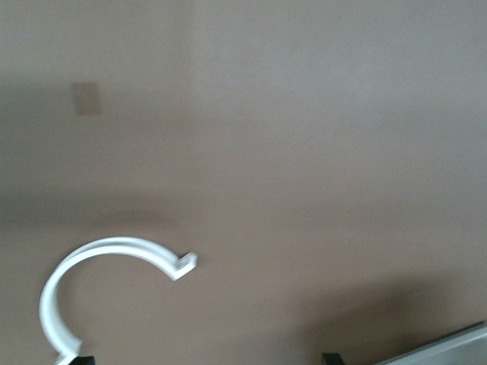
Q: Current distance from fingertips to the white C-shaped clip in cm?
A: 25.4
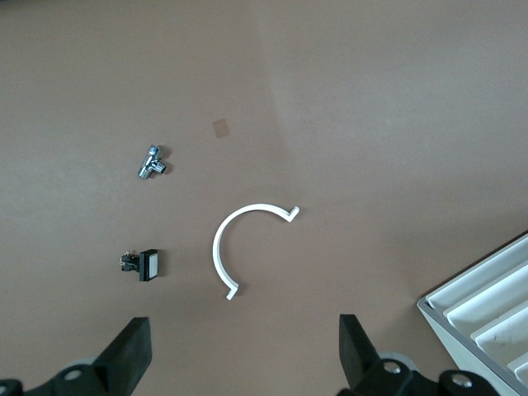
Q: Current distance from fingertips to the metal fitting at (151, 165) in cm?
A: 44.4
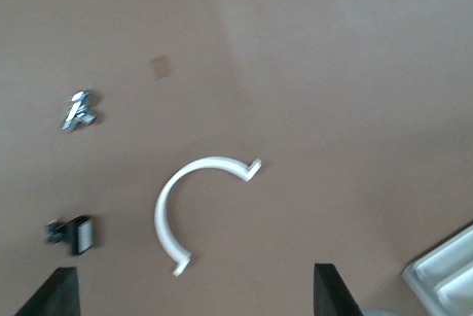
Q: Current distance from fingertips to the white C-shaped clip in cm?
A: 39.9
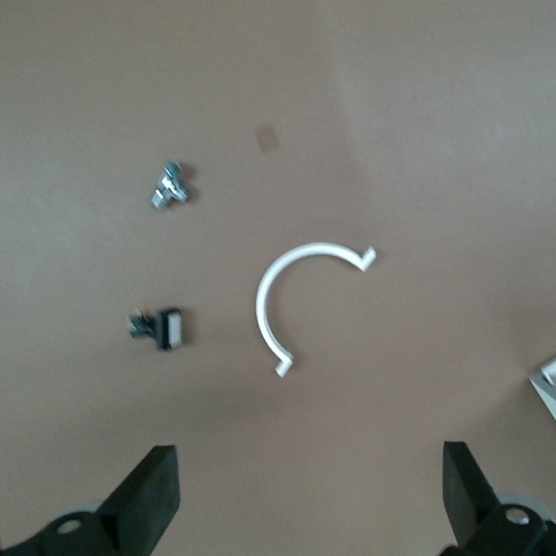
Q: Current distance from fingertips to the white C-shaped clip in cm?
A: 41.7
